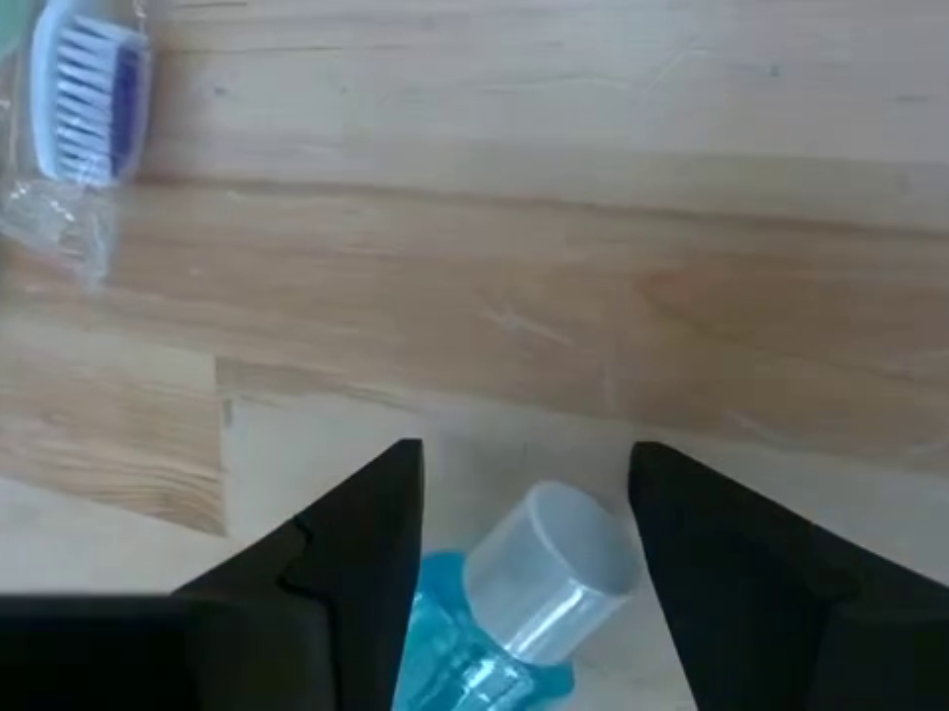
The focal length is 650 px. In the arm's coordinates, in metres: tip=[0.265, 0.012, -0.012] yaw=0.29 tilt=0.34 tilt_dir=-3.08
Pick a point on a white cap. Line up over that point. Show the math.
White cap: at (551, 565)
Spot straight below the gripper: (536, 459)
Error right in the picture ≈ 0.006 m
Error up in the picture ≈ -0.010 m
Picture right, in the arm's axes = (cos(yaw), sin(yaw)) = (cos(0.29), sin(0.29)) = (0.958, 0.286)
Picture up, in the arm's axes = (-sin(yaw), cos(yaw)) = (-0.286, 0.958)
Move = error right · picture right + error up · picture up = 0.006 · (0.958, 0.286) + (-0.010) · (-0.286, 0.958) = (0.009, -0.008) m
Target = tip + move = (0.265, 0.012) + (0.009, -0.008) = (0.274, 0.004) m
Length of the move = √(0.009² + (-0.008)²) = 0.012 m
Lined up before the move (within 0.02 m)? 0.012 < 0.02, so yes
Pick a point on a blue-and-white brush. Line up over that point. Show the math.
Blue-and-white brush: at (94, 56)
Spot straight below the gripper: (536, 459)
Error right in the picture ≈ -0.078 m
Error up in the picture ≈ 0.067 m
Picture right, in the arm's axes = (cos(yaw), sin(yaw)) = (cos(0.29), sin(0.29)) = (0.958, 0.286)
Picture up, in the arm's axes = (-sin(yaw), cos(yaw)) = (-0.286, 0.958)
Move = error right · picture right + error up · picture up = -0.078 · (0.958, 0.286) + 0.067 · (-0.286, 0.958) = (-0.094, 0.042) m
Target = tip + move = (0.265, 0.012) + (-0.094, 0.042) = (0.171, 0.054) m
Length of the move = √((-0.094)² + 0.042²) = 0.103 m
Lined up before the move (within 0.02 m)? 0.103 ≥ 0.02, so no
